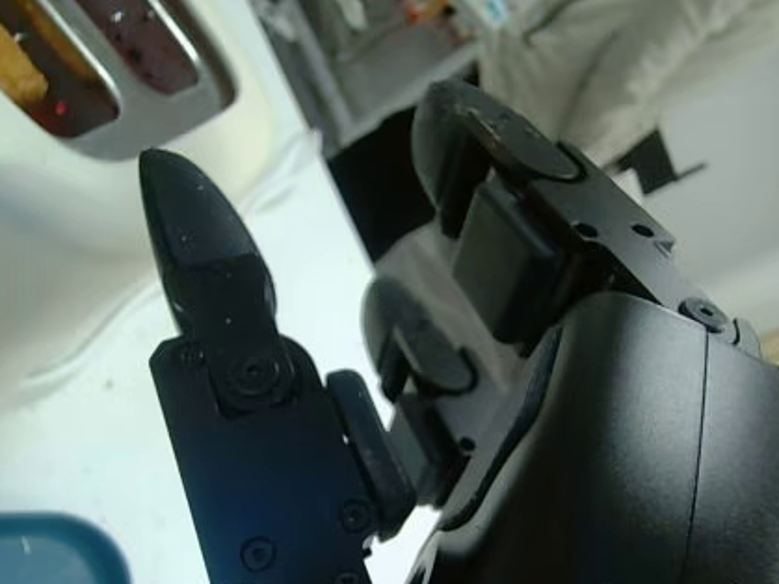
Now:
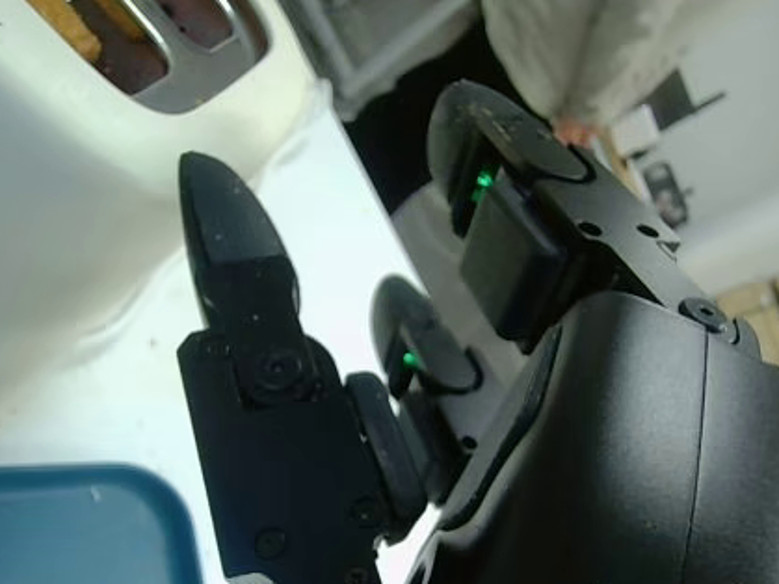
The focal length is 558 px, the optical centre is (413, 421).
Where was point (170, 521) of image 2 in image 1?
[106, 577]
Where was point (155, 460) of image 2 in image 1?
[98, 509]
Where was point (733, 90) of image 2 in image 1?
[714, 160]
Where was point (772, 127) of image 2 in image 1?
[750, 198]
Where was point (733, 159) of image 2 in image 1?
[713, 226]
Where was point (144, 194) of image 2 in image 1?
[70, 244]
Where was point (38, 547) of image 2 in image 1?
out of view
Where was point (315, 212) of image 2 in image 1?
[296, 258]
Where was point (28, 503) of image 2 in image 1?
out of view
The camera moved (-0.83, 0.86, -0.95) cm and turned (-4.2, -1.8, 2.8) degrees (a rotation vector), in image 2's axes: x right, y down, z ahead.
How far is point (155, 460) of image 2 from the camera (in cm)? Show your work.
Match in image 1: (98, 509)
Lens distortion: small
Corrected for the turn = (98, 509) rotated by (4.2, 1.8, -2.8) degrees = (127, 481)
Disparity in x = 127 - 155 = -28 px
Pixels from centre = 127 - 413 = -286 px
Depth = (focal length · move right - pixels from centre · move ahead) / disparity = (558 · (-0.83) - (-286) · (-0.95)) / (-28) = (-463.14 - 271.7) / (-28) = -734.84 / (-28) = 26.2 cm
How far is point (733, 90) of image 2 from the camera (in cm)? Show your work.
Match in image 1: (714, 160)
Lens distortion: small
Corrected for the turn = (714, 160) rotated by (4.2, 1.8, -2.8) degrees = (735, 87)
Disparity in y = 87 - 90 = -3 px, too small to triangulate
Estimated depth ≈ 253.6 cm
